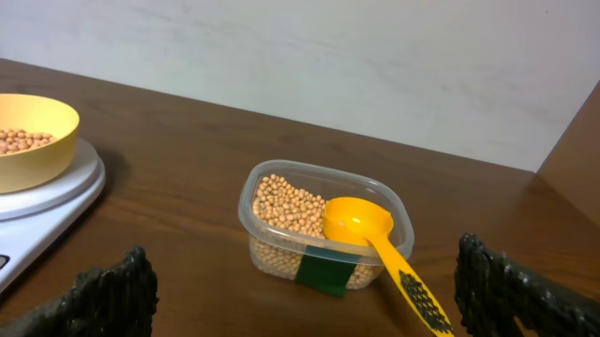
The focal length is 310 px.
1. How far left/right must the TCP travel to sit in line with the white scale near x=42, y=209? Report lengths in meters.
Maybe 0.223 metres left.
2. Give the distance from the end effector fingertips to the bowl near x=36, y=113. Report lengths in meters.
Approximately 0.351 metres.
3. Is the bright yellow scoop leftward or rightward of the gripper?
Right, judging by the image.
4. How much farther forward along the gripper's pointing direction is the bright yellow scoop than the fingertips? Report lengths in meters.
Something like 0.167 metres.
